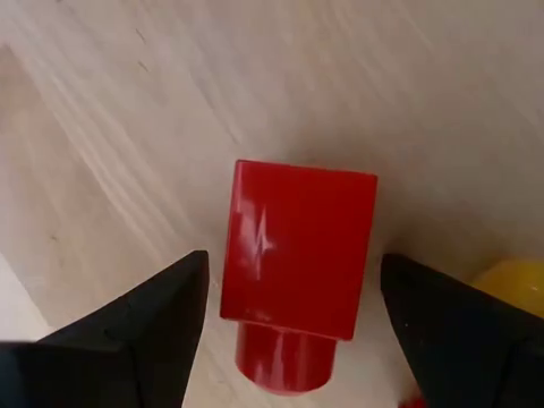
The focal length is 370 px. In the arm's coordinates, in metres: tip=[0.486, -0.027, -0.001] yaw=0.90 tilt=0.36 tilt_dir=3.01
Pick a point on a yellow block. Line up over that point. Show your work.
Yellow block: pixel (524, 296)
Spot straight below the gripper: (300, 271)
Error right in the image ≈ 0.053 m
Error up in the image ≈ -0.001 m
Image right, in the arm's axes = (cos(yaw), sin(yaw)) = (cos(0.90), sin(0.90)) = (0.622, 0.783)
Image up, in the arm's axes = (-sin(yaw), cos(yaw)) = (-0.783, 0.622)
Move = error right * image right + error up * image up = 0.053 * (0.622, 0.783) + (-0.001) * (-0.783, 0.622) = (0.034, 0.041) m
Target = tip + move = (0.486, -0.027) + (0.034, 0.041) = (0.520, 0.014) m
Distance to move = sqrt(0.034^2 + 0.041^2) = 0.053 m
Lined up before moving (within 0.02 m)? 0.053 >= 0.02, so no
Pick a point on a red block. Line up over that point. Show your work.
Red block: pixel (296, 245)
Spot straight below the gripper: (300, 271)
Error right in the image ≈ 0.003 m
Error up in the image ≈ 0.012 m
Image right, in the arm's axes = (cos(yaw), sin(yaw)) = (cos(0.90), sin(0.90)) = (0.622, 0.783)
Image up, in the arm's axes = (-sin(yaw), cos(yaw)) = (-0.783, 0.622)
Move = error right * image right + error up * image up = 0.003 * (0.622, 0.783) + 0.012 * (-0.783, 0.622) = (-0.008, 0.010) m
Target = tip + move = (0.486, -0.027) + (-0.008, 0.010) = (0.478, -0.017) m
Distance to move = sqrt((-0.008)^2 + 0.010^2) = 0.013 m
Lined up before moving (within 0.02 m)? 0.013 < 0.02, so yes
